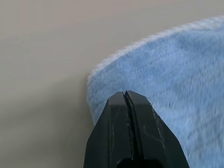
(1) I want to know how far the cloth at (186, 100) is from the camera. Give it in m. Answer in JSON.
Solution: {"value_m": 0.126}
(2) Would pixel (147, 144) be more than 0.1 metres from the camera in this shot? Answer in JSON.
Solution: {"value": false}
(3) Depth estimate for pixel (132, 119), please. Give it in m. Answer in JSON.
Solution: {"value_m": 0.071}
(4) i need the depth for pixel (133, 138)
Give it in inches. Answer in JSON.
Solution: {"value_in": 2.5}
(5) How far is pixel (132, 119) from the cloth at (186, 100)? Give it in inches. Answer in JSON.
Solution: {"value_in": 2.7}
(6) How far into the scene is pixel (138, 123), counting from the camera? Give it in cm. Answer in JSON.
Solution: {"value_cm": 6.9}
